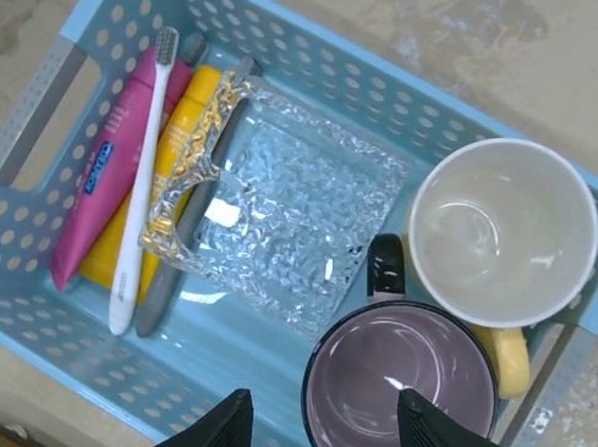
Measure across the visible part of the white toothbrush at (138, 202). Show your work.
Real size ≈ 18.4 cm
Edge pixels: (117, 335), (168, 26)
Size in pixels = sqrt((168 - 117)^2 + (335 - 26)^2) = 313 px
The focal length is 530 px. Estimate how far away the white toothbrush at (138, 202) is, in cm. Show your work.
Distance = focal length * real size / size in pixels = 530 * 18.4 / 313 = 31.2 cm
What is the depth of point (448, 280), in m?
0.31
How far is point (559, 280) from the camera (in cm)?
23.6
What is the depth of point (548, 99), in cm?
33.4
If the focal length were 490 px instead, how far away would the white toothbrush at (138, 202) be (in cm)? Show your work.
Distance = focal length * real size / size in pixels = 490 * 18.4 / 313 = 28.8 cm
